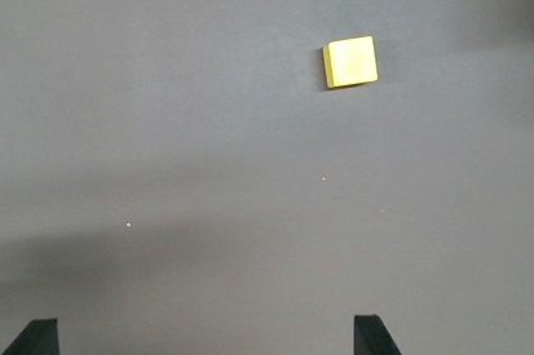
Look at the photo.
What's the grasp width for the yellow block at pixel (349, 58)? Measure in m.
0.056
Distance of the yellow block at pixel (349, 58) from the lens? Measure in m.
0.552
